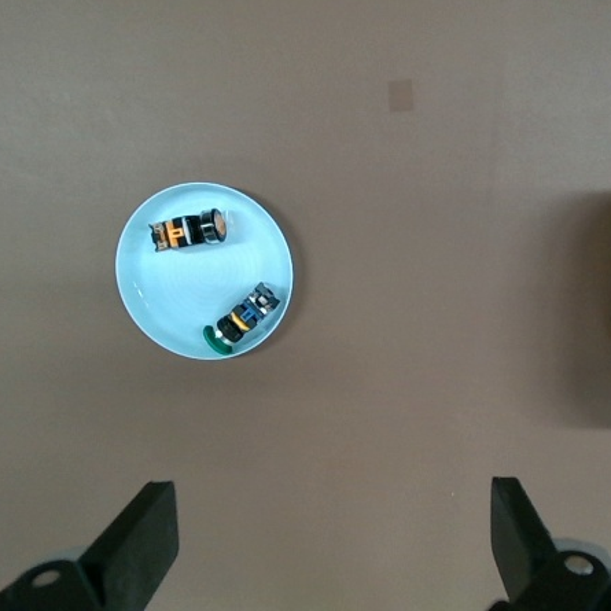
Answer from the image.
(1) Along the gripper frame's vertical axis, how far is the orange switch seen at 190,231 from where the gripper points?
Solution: up 8.6 cm
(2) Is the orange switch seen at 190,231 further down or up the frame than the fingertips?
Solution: up
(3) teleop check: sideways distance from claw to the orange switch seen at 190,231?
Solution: left 16.9 cm
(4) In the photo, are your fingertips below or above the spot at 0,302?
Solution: below
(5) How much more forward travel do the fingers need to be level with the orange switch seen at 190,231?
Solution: 36.9 cm
